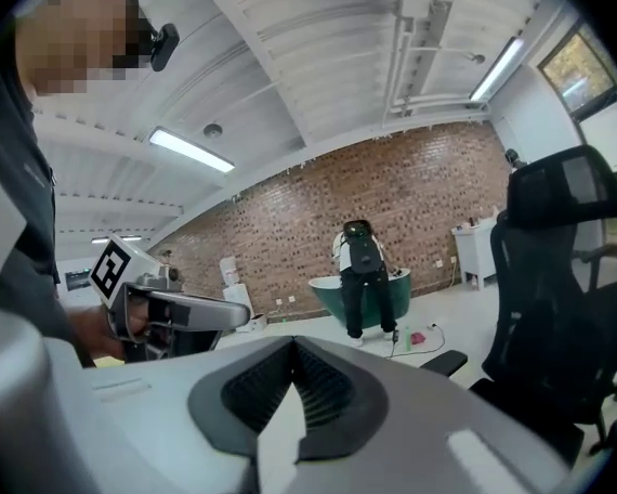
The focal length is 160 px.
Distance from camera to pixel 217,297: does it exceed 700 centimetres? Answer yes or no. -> No.
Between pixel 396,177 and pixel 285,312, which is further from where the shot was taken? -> Pixel 285,312.
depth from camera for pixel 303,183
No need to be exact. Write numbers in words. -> Two hundred fifty centimetres.
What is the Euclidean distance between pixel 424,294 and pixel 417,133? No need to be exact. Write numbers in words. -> Two hundred forty-seven centimetres.
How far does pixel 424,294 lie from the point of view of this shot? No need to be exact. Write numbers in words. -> Two hundred twelve centimetres.
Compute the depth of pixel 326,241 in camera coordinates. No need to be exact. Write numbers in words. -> Two hundred forty-six centimetres.
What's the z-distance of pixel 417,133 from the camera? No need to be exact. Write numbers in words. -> Two hundred five centimetres.
